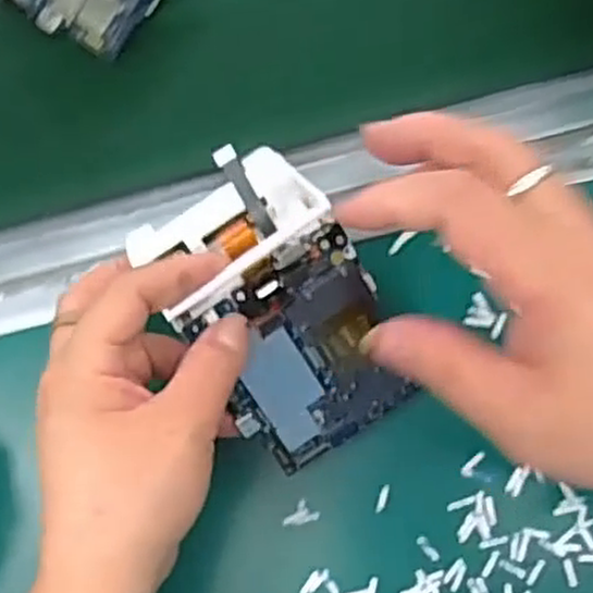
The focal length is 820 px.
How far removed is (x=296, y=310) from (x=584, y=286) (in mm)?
117

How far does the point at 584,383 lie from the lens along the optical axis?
0.764 feet

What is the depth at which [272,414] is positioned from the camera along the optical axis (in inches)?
12.79

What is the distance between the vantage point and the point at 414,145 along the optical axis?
274mm

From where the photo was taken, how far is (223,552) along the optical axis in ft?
1.161

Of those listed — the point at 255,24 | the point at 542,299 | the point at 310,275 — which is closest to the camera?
the point at 542,299

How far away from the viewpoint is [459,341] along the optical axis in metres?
0.251

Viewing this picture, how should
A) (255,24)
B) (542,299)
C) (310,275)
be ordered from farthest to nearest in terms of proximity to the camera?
(255,24), (310,275), (542,299)

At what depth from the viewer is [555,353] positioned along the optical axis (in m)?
0.234

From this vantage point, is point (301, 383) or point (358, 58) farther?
point (358, 58)

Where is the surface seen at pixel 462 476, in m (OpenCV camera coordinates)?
(0.070, 0.077, 0.343)

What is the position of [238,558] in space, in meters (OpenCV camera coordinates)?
(-0.026, 0.117, 0.352)

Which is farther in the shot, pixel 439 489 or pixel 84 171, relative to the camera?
pixel 84 171

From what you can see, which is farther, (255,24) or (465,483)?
(255,24)

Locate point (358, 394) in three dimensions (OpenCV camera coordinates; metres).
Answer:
(0.025, 0.041, 0.333)

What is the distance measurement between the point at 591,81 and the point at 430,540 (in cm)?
21.3

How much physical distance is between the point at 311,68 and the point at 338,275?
0.450ft

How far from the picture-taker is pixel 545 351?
235 millimetres

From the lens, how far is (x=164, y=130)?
0.402 metres

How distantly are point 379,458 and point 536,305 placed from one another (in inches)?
5.28

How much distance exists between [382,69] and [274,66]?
0.175 ft

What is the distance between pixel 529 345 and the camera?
0.780 ft

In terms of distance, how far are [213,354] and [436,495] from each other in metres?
0.120
